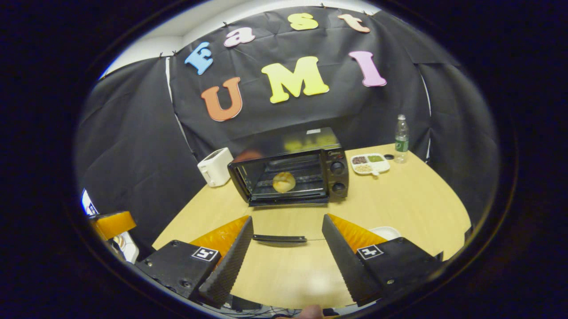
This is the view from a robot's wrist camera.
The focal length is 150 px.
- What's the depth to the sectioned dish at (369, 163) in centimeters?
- 51.0 centimetres
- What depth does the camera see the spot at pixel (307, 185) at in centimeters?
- 46.1 centimetres
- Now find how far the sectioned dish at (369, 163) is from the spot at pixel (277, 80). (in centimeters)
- 73.7 centimetres
